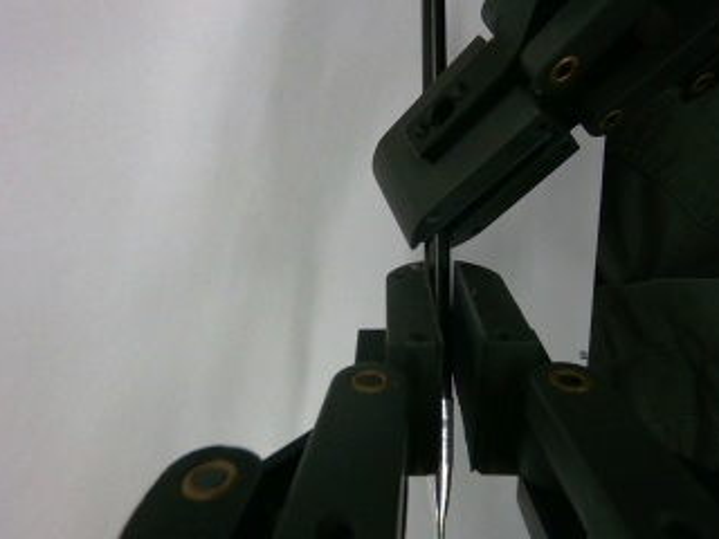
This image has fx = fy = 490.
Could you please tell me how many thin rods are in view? Just one
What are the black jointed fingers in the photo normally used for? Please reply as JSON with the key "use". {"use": "gripping and holding objects"}
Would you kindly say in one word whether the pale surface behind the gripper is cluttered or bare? Bare
What distance separates the spot at pixel 623,236 from the camera in metres? Return JSON. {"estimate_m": 0.225}
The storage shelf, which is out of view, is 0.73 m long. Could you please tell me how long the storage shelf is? 0.73 m
